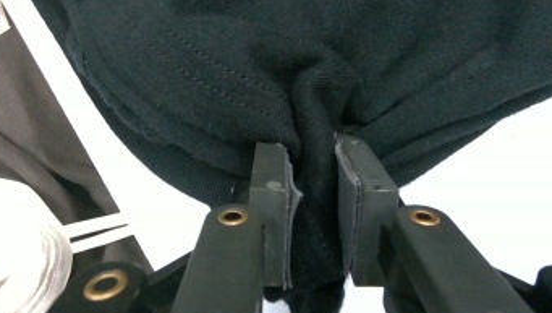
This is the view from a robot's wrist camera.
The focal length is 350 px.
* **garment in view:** yes
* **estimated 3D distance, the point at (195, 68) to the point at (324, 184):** 0.052 metres
